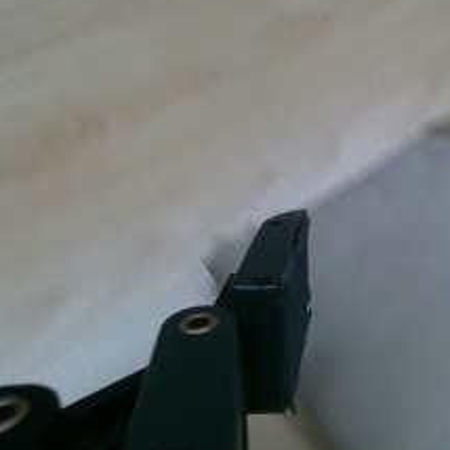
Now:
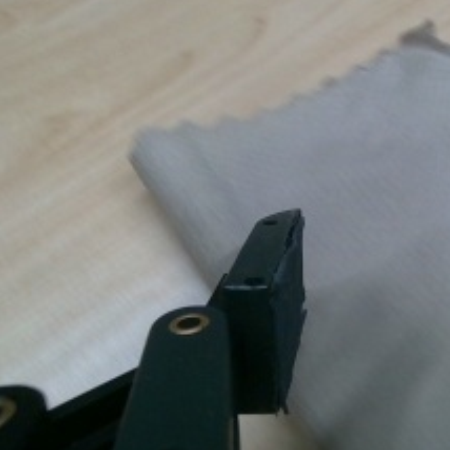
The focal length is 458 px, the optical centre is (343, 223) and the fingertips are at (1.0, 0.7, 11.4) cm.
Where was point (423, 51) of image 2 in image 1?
[446, 143]
